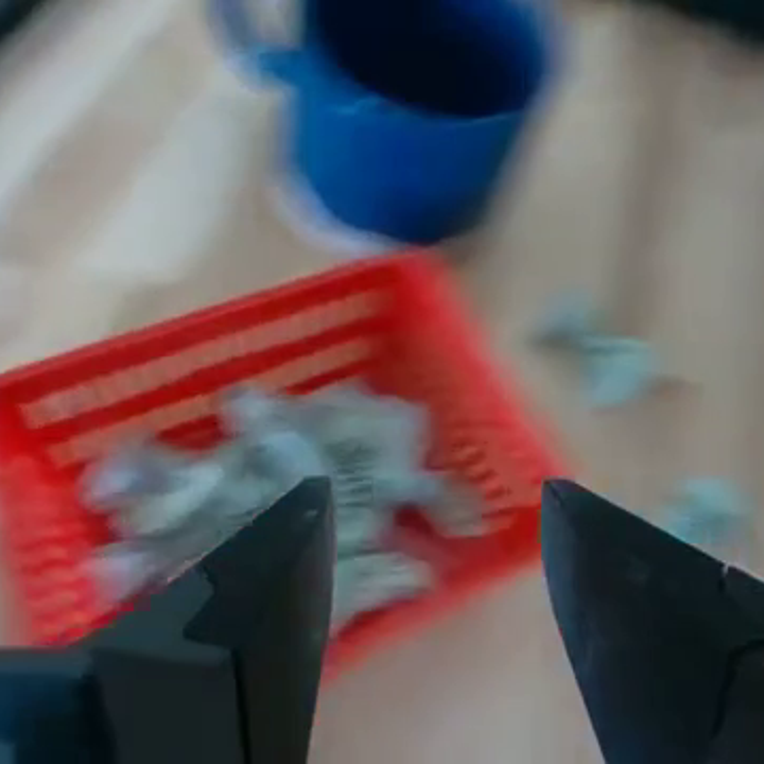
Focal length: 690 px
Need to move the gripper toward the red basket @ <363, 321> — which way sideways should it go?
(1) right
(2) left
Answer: (2) left
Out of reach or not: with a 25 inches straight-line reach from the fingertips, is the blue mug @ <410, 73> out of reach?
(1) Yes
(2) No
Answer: (2) No
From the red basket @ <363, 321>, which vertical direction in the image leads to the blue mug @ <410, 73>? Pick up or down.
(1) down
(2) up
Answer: (2) up
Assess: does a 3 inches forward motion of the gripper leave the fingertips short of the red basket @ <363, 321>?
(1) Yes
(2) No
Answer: (1) Yes
